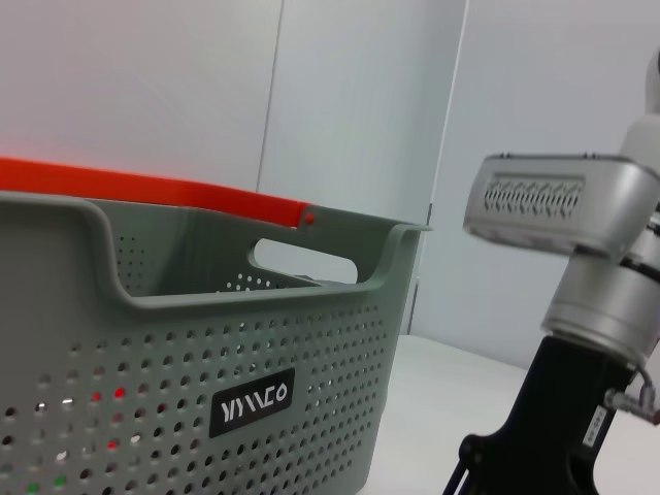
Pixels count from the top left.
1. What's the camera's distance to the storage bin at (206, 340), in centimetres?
27.2 cm
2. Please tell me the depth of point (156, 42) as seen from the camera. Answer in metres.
0.520 m
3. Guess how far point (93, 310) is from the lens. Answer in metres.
0.226 m
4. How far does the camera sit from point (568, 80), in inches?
33.8 in
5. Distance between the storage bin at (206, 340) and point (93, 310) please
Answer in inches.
2.3 in
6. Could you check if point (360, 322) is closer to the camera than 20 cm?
no
